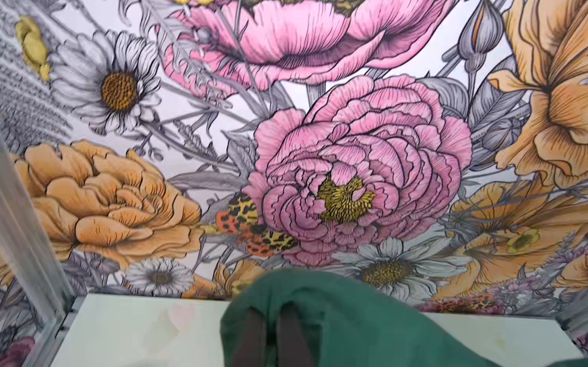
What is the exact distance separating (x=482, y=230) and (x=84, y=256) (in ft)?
2.34

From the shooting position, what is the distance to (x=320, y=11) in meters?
0.26

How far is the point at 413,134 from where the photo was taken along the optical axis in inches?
14.48

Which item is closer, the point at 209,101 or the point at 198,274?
the point at 209,101

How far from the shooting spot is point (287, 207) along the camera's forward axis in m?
0.42

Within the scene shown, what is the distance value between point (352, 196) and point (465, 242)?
26.7 cm

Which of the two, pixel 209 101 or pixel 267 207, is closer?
pixel 209 101

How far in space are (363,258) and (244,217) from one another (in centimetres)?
24.6

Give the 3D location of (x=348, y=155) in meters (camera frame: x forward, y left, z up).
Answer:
(0.376, -0.075, 0.038)

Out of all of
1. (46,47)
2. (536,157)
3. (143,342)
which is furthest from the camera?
(143,342)

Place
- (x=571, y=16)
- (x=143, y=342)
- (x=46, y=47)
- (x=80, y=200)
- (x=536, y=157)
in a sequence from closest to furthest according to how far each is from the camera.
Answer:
1. (x=46, y=47)
2. (x=571, y=16)
3. (x=80, y=200)
4. (x=536, y=157)
5. (x=143, y=342)

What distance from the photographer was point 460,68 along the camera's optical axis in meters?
0.32

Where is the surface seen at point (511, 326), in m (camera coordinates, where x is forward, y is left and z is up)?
(0.718, -0.531, -0.324)

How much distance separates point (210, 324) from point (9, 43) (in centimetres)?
50.7

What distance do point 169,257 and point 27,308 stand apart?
0.24m

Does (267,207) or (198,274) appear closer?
(267,207)

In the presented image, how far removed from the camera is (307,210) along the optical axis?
0.43 m

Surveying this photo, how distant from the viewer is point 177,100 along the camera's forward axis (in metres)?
0.30

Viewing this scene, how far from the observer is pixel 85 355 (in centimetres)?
44.4

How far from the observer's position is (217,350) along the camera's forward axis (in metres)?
0.50

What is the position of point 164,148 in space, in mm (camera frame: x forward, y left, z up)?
(332, 173, 45)

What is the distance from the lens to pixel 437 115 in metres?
0.35

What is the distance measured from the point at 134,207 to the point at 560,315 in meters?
1.02
